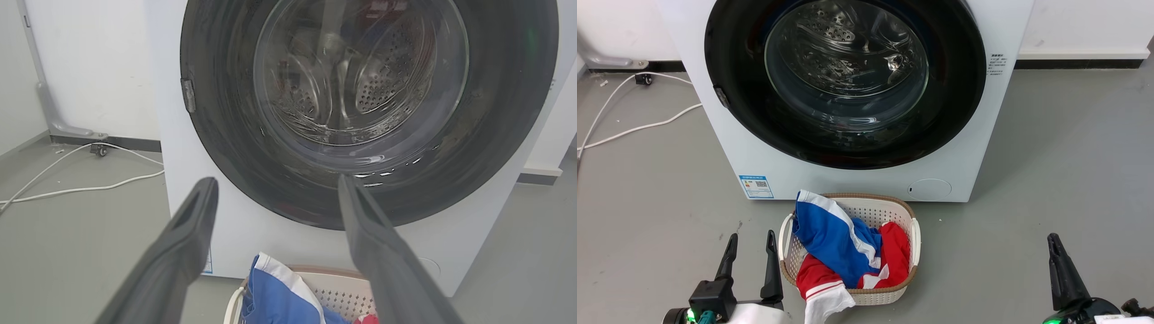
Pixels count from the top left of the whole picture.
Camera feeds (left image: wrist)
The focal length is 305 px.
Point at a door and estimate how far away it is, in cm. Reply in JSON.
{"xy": [219, 136], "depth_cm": 46.1}
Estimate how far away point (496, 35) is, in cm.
37.7
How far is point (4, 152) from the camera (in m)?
0.95
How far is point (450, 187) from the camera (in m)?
0.47
